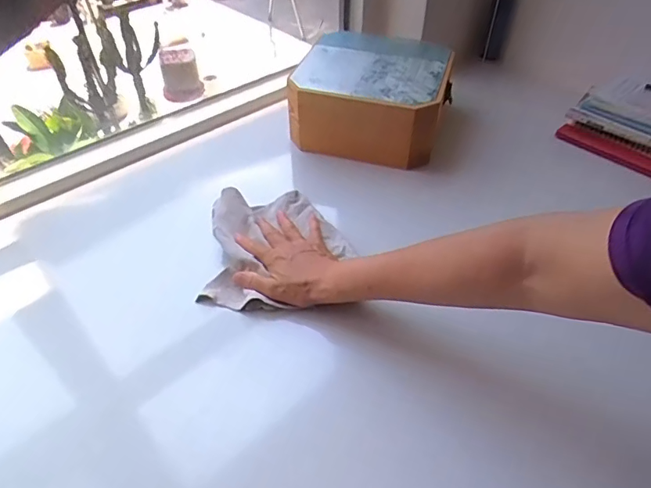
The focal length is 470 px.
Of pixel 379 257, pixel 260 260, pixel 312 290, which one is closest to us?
pixel 379 257

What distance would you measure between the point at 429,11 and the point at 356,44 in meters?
0.28

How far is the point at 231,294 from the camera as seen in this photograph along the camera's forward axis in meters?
0.57

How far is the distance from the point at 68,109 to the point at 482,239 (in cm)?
86.6

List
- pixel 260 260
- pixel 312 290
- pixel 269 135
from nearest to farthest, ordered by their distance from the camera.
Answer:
pixel 312 290, pixel 260 260, pixel 269 135

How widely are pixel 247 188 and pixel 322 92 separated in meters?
0.37

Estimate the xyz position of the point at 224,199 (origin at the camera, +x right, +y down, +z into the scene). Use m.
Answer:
(-0.141, -0.062, 0.659)

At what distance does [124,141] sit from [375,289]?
566 mm

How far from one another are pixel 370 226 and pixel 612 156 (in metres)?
0.44

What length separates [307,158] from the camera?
808mm

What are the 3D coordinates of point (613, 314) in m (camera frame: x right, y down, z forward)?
(0.216, 0.053, 0.355)

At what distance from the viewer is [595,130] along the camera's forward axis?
0.82 m

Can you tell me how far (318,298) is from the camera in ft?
1.74

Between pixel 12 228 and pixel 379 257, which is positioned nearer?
pixel 379 257

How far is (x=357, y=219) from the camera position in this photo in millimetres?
931

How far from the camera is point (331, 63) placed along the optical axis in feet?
2.52

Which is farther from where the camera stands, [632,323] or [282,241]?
[282,241]

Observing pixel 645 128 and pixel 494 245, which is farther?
pixel 645 128

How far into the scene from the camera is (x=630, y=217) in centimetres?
30.0

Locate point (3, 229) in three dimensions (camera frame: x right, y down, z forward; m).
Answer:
(-0.451, -0.020, 0.663)

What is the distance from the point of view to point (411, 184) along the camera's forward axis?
2.734ft

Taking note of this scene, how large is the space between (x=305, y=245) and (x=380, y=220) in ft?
1.21

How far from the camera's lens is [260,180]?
100.4cm
